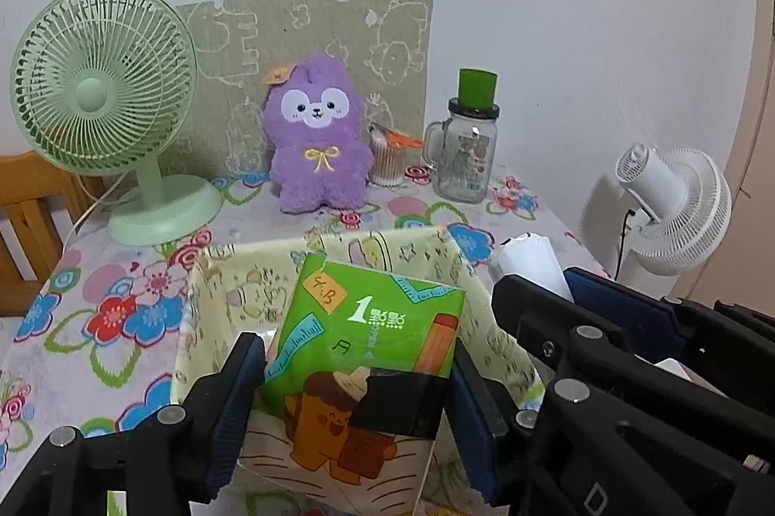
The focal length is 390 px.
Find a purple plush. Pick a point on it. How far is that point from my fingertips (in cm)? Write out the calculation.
Where the fingertips would meet: at (346, 343), depth ≈ 13.1 cm
Purple plush: at (313, 114), depth ≈ 48.9 cm
Ahead = object depth - fingertip depth = 48.9 - 13.1 = 35.8 cm
Right of the fingertips ≈ -4.4 cm
Down from the fingertips ≈ -20.4 cm
Distance = sqrt(ahead^2 + right^2 + down^2) = sqrt(35.8^2 + (-4.4)^2 + (-20.4)^2) = 41.4 cm
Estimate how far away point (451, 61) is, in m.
0.569
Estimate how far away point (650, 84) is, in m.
0.622
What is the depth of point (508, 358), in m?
0.209
